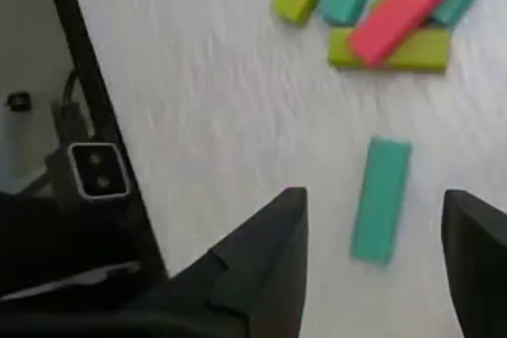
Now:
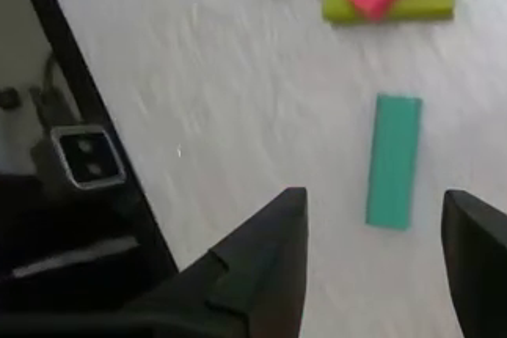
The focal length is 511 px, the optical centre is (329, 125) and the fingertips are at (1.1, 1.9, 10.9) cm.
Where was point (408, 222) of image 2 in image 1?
[392, 256]
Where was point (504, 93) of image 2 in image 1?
[490, 145]
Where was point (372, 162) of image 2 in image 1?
[362, 199]
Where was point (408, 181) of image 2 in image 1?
[394, 219]
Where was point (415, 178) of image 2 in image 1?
[400, 217]
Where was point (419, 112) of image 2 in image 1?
[409, 156]
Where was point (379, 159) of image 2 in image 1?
[368, 196]
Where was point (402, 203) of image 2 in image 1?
[387, 238]
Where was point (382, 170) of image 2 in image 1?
[370, 207]
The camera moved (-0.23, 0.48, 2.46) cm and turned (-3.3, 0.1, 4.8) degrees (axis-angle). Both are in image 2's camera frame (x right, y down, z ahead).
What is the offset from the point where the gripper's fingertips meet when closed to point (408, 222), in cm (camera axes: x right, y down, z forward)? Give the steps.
Match in image 1: (392, 256)
Lens distortion: small
With the camera's turn undone = (392, 256) rotated by (3.3, -0.1, -4.8) degrees = (400, 219)
Parallax in x = 400 - 408 = -8 px, too small to triangulate
Depth: about 29.5 cm
Right of the camera = (x - centre x) * depth / focal length = (408 - 329) * 29.5 / 511 = 4.6 cm
Down from the camera = (y - centre y) * depth / focal length = (222 - 125) * 29.5 / 511 = 5.6 cm
Offset = (right, down, depth) - fingertips = (4.6, 5.6, 29.5) - (1.1, 1.9, 10.9) = (3.5, 3.7, 18.6) cm
Is that point where the fingertips would close? no
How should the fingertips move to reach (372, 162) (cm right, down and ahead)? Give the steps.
Match in image 1: (362, 199)
Lens distortion: small
With the camera's turn undone = (362, 199) rotated by (3.3, -0.1, -4.8) degrees = (366, 166)
Parallax in x = 366 - 372 = -6 px, too small to triangulate
Depth: about 30.0 cm
Right of the camera = (x - centre x) * depth / focal length = (372 - 329) * 30.0 / 511 = 2.5 cm
Down from the camera = (y - centre y) * depth / focal length = (162 - 125) * 30.0 / 511 = 2.2 cm
Offset = (right, down, depth) - fingertips = (2.5, 2.2, 30.0) - (1.1, 1.9, 10.9) = (1.4, 0.3, 19.1) cm
Is that point where the fingertips would close? no
